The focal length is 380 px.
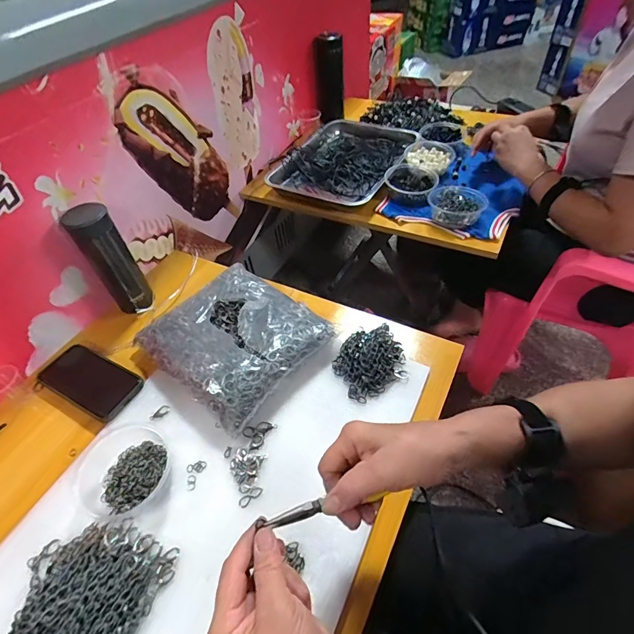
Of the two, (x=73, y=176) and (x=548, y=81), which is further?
(x=548, y=81)

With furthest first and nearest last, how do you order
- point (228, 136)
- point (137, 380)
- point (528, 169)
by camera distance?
1. point (228, 136)
2. point (528, 169)
3. point (137, 380)

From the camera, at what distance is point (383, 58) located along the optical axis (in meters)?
1.28

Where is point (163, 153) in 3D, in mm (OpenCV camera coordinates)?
(-290, -309, 719)

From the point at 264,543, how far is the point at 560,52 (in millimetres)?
1906

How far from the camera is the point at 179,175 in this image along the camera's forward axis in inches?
30.17

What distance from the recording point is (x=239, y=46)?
782 millimetres

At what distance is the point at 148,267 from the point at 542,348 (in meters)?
1.08

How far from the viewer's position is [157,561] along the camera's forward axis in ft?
1.40

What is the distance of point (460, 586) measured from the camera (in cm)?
42.1

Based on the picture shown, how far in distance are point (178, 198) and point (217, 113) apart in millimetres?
196

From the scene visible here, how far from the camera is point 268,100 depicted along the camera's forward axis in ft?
2.98

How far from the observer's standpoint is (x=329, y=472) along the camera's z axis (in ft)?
1.12

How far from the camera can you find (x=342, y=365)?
571 millimetres

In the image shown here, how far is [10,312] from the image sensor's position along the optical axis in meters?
0.64

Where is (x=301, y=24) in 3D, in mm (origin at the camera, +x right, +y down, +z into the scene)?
(-51, -938, 1219)

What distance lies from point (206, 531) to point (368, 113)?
1.05m

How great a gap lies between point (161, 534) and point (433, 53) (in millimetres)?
2096

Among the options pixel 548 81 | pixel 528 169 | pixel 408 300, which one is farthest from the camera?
pixel 548 81

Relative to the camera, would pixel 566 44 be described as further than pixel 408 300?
Yes

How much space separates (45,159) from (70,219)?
87 mm

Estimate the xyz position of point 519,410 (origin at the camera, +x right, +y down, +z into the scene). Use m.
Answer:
(0.193, 0.089, 0.362)

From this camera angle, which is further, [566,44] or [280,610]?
[566,44]
